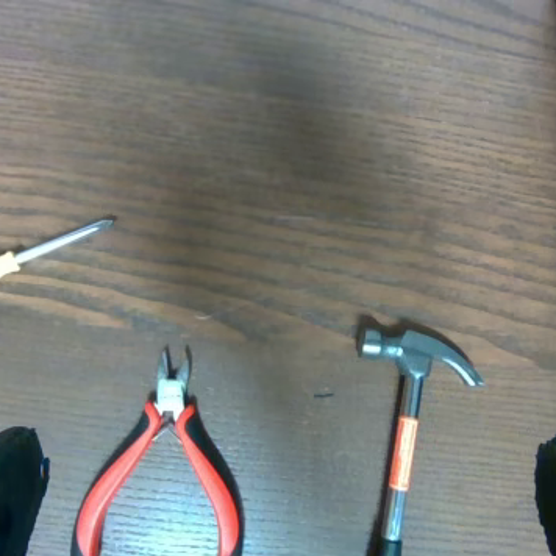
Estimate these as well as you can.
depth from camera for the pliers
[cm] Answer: about 25.0 cm
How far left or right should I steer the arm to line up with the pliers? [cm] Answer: 6.0 cm to the left
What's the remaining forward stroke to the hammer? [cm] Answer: about 15.2 cm
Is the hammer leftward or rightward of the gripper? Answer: right
